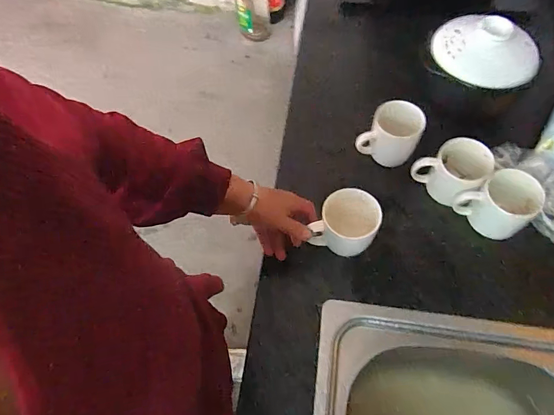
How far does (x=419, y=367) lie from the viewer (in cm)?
64.2

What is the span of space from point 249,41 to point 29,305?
6.595 feet

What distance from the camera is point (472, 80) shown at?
60.2cm

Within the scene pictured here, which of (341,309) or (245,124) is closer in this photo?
(341,309)

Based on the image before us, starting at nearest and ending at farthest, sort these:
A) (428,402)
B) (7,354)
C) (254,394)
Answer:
(7,354)
(254,394)
(428,402)

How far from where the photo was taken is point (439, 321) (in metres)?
0.517

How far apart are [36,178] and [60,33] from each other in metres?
2.333

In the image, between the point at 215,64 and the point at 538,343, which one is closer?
the point at 538,343

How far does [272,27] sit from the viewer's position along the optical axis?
6.400 ft

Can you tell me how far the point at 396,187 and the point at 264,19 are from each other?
5.256 ft

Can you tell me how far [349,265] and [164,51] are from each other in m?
1.743

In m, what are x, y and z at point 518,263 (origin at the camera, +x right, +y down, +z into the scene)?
(0.349, 0.081, 0.551)

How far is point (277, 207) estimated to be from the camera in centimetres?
49.8

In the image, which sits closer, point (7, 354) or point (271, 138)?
point (7, 354)

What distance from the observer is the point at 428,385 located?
623mm

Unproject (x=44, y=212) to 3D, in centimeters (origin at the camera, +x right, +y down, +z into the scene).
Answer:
(-11.3, 0.3, 19.1)

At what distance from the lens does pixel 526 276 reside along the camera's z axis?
0.542 metres

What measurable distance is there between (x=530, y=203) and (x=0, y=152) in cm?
61.9

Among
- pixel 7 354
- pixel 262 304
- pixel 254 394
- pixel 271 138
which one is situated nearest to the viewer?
pixel 7 354

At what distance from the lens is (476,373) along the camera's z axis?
0.600m

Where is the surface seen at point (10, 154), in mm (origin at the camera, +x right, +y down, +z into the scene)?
(-125, -25, 184)

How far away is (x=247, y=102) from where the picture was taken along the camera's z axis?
178.8 centimetres

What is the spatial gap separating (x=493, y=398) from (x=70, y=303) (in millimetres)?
616
